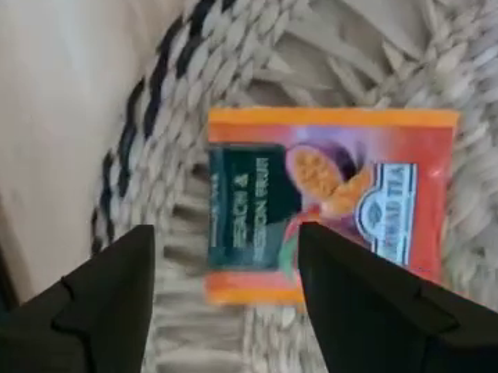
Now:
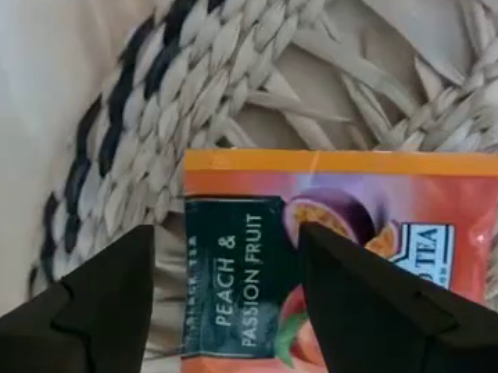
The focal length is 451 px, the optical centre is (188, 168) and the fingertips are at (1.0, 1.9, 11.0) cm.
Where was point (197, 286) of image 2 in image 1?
[218, 214]
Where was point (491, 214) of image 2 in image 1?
[447, 156]
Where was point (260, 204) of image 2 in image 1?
[267, 151]
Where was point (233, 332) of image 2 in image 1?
[247, 250]
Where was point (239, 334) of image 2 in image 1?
[251, 252]
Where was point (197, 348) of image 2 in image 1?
[218, 264]
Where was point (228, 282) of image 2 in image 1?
[242, 210]
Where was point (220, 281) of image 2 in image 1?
[236, 210]
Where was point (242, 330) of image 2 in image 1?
[253, 248]
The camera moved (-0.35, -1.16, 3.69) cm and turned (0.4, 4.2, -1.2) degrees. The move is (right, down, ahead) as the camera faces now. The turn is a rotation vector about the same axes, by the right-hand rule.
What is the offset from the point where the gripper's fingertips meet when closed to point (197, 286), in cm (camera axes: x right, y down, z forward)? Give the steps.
Match in image 1: (218, 214)
Lens distortion: small
Without the rotation = (218, 214) rotated by (-0.4, -4.2, 1.2) degrees = (184, 217)
Parallax in y = 217 - 286 = -69 px
Pixels from centre = 217 - 168 = 49 px
Depth = (focal length · move down - pixels from centre · move ahead) / parallax = (451 · (-1.16) - 49 · 3.69) / (-69) = (-523.16 - 180.81) / (-69) = -703.97 / (-69) = 10.2 cm
Right of the camera = (x - centre x) · depth / focal length = (197 - 188) · 10.2 / 451 = 0.2 cm
Down from the camera = (y - centre y) · depth / focal length = (286 - 168) · 10.2 / 451 = 2.7 cm
Offset = (right, down, depth) - fingertips = (0.2, 2.7, 10.2) - (1.0, 1.9, 11.0) = (-0.8, 0.8, -0.8) cm
If I closed now, would that point be between the fingertips? yes
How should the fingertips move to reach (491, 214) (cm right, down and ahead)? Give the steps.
Match in image 1: (447, 156)
Lens distortion: small
Without the rotation = (447, 156) rotated by (-0.4, -4.2, 1.2) degrees = (405, 164)
Parallax in x = 405 - 491 = -86 px
Pixels from centre = 405 - 188 = 217 px
Depth = (focal length · move right - pixels from centre · move ahead) / parallax = (451 · (-0.35) - 217 · 3.69) / (-86) = (-157.85 - 800.73) / (-86) = -958.58 / (-86) = 11.1 cm
Right of the camera = (x - centre x) · depth / focal length = (491 - 188) · 11.1 / 451 = 7.5 cm
Down from the camera = (y - centre y) · depth / focal length = (214 - 168) · 11.1 / 451 = 1.1 cm
Offset = (right, down, depth) - fingertips = (7.5, 1.1, 11.1) - (1.0, 1.9, 11.0) = (6.5, -0.8, 0.1) cm
If I closed now, would that point be between the fingertips? no
